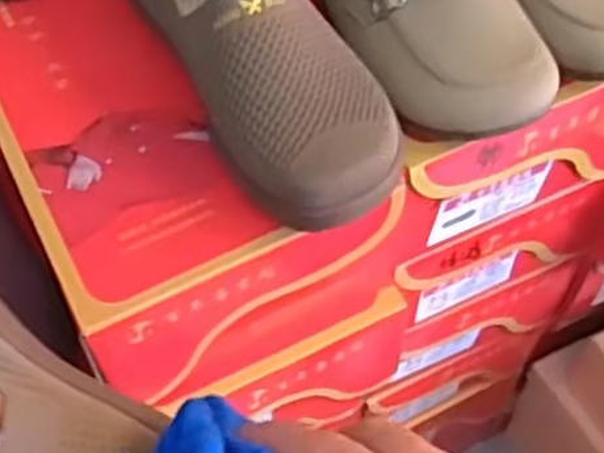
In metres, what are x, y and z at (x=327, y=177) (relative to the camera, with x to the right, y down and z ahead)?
(0.011, -0.023, 0.441)

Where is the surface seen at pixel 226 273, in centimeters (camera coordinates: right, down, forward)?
(-4.0, 2.5, 47.3)

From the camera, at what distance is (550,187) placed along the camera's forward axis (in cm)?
60.5

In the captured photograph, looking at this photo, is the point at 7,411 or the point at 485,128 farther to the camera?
the point at 485,128

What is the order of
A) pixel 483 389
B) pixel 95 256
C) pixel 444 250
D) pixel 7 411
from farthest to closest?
1. pixel 483 389
2. pixel 444 250
3. pixel 95 256
4. pixel 7 411

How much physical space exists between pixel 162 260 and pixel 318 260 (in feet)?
0.279

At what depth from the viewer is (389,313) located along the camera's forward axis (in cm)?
58.3

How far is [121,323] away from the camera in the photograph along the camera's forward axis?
45.8 cm

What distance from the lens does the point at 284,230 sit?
1.556 ft

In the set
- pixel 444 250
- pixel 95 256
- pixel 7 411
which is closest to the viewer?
pixel 7 411

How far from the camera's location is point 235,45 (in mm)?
453

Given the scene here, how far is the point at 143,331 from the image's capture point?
0.466 meters

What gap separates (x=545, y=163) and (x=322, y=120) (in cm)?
18.5

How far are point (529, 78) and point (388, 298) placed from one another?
0.544 feet

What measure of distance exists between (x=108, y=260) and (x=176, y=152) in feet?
0.251

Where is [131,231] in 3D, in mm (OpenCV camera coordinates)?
(-90, 3, 473)

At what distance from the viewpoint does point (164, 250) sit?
0.471 meters

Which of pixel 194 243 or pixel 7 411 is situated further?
pixel 194 243

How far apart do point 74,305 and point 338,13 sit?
0.727 ft

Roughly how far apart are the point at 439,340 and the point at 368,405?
0.095 metres

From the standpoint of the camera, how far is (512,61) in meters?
0.484

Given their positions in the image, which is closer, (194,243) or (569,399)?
(194,243)

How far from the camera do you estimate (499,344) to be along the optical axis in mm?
817
